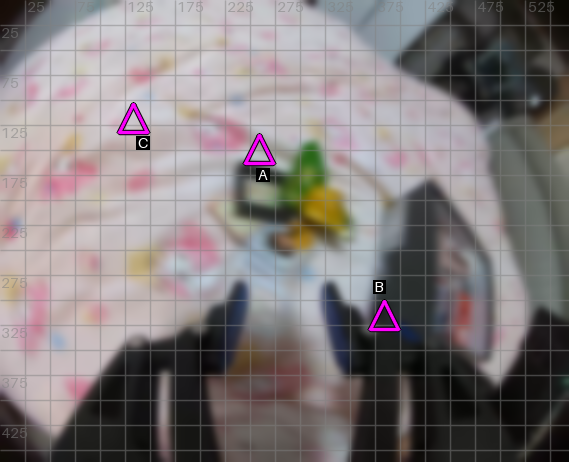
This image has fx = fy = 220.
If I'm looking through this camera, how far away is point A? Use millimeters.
About 273 mm.
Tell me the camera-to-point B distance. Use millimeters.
236 mm from the camera.
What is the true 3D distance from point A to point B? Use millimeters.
approx 266 mm
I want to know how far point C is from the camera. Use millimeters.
It's about 191 mm away.
